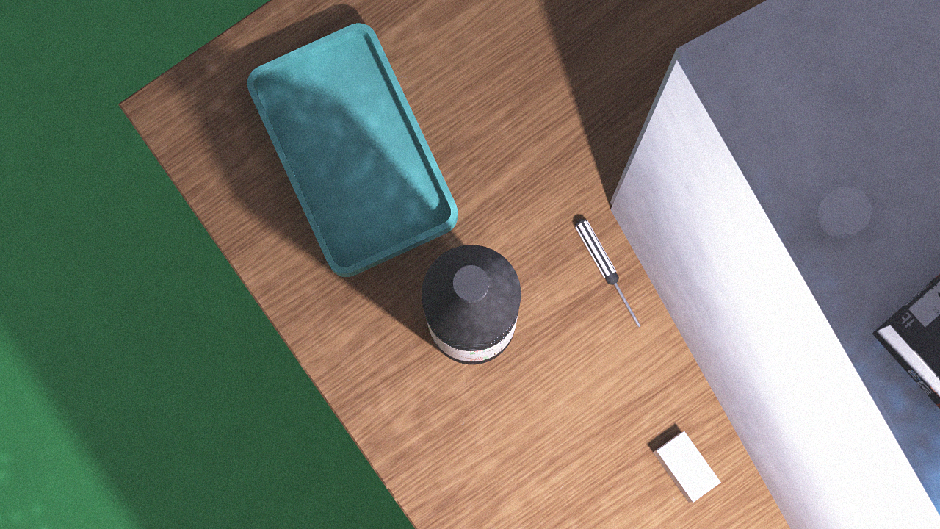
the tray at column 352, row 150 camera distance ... 6 ft.
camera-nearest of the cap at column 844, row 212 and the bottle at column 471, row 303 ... The cap.
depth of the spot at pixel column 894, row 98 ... 4 ft.
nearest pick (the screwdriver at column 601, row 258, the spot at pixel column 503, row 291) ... The spot at pixel column 503, row 291.
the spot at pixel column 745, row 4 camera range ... 6 ft.
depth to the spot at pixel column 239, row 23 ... 6 ft.
